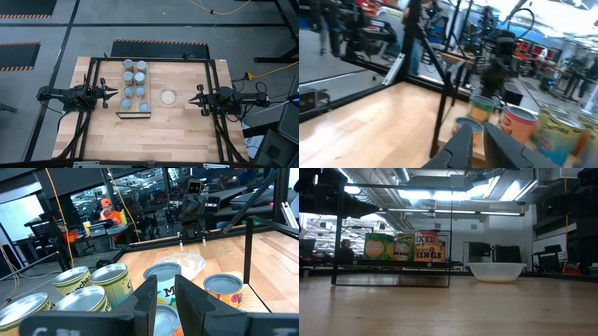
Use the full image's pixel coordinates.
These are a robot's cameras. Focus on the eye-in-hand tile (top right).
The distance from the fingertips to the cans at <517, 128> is 29 cm.
